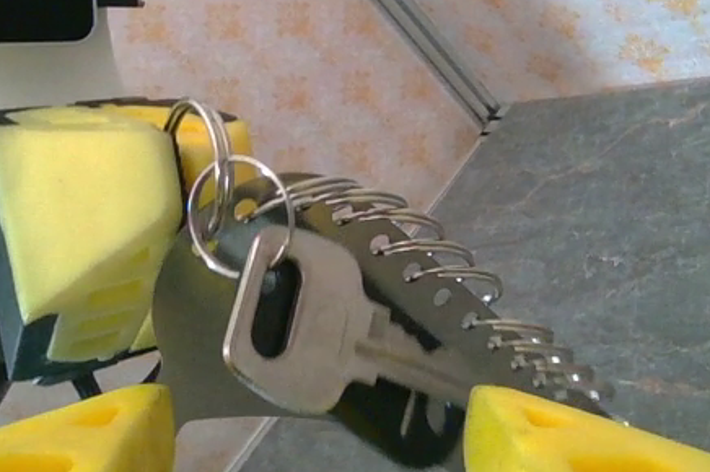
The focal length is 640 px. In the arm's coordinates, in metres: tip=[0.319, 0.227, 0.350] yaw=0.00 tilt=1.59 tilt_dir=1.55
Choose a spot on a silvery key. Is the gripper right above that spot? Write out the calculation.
Silvery key: at (316, 340)
Spot straight below the gripper: below the image
Offset right in the image ~ -0.002 m
Offset up in the image ~ 0.020 m
Image right, in the arm's axes = (cos(yaw), sin(yaw)) = (cos(0.00), sin(0.00)) = (1.000, 0.000)
Image up, in the arm's axes = (-sin(yaw), cos(yaw)) = (0.000, 1.000)
Move = offset right * image right + offset up * image up = -0.002 * (1.000, 0.000) + 0.020 * (0.000, 1.000) = (-0.002, 0.020) m
Target = tip + move = (0.319, 0.227) + (-0.002, 0.020) = (0.317, 0.247) m
Distance to move = sqrt((-0.002)**2 + 0.020**2) = 0.02010 m
Lined up (within 0.02 m)? 0.02010 >= 0.02, so no
